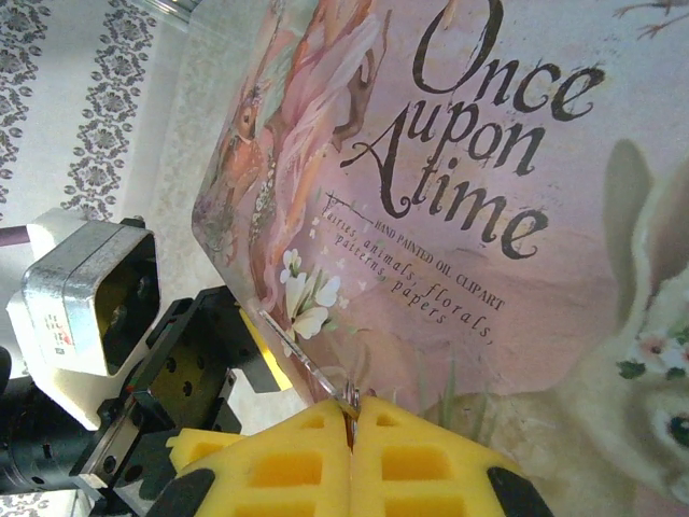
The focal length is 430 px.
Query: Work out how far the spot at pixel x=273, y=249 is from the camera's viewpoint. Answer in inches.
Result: 6.2 in
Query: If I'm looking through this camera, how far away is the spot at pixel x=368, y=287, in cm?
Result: 11.5 cm
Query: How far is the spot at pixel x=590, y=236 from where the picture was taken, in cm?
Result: 7.5 cm
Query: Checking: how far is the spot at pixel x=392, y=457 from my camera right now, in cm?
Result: 7.1 cm
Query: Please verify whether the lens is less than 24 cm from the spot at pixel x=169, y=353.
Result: yes
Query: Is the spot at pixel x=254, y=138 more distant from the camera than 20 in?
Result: no
